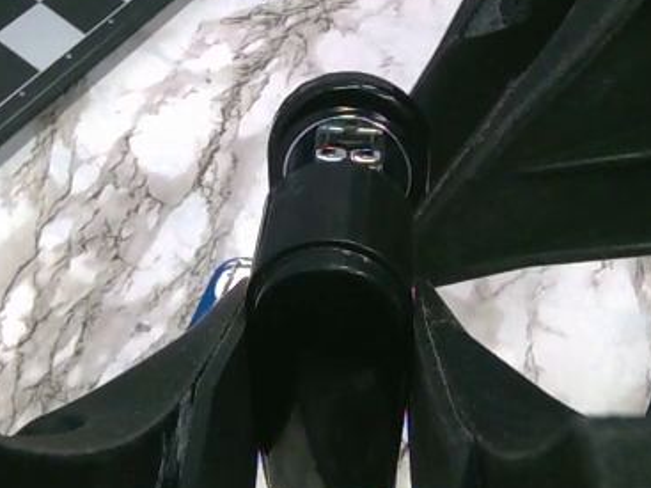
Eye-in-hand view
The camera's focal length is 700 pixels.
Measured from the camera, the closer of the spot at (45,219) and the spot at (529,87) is the spot at (529,87).
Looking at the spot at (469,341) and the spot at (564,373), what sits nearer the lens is the spot at (469,341).
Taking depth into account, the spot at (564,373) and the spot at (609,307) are 5.8 cm apart.
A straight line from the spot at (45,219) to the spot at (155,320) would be 8.4 cm long.
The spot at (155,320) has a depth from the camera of 38.1 cm.
